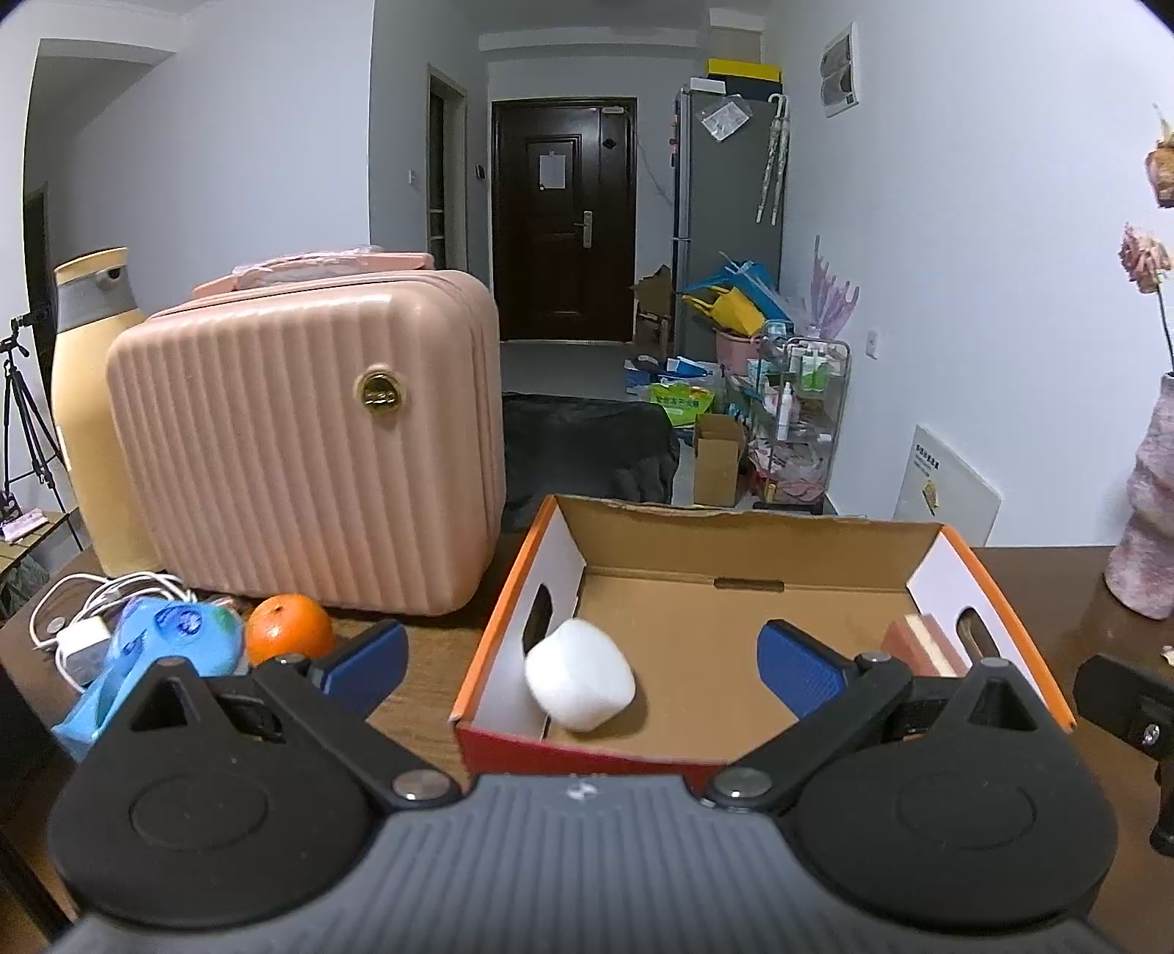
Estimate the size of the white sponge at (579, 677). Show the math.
True span ≈ 5.9 cm
Edges: (546, 636), (611, 717)
Apparent span = √((611 − 546)² + (717 − 636)²) = 104 px
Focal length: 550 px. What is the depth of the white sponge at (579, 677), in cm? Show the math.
Distance from the camera = focal length × true span / apparent span = 550 × 5.9 / 104 = 31.2 cm
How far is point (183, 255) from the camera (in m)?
2.205
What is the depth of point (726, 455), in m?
2.037
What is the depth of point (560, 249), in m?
4.291
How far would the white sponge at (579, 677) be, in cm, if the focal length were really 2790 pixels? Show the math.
Distance from the camera = focal length × true span / apparent span = 2790 × 5.9 / 104 = 158.3 cm
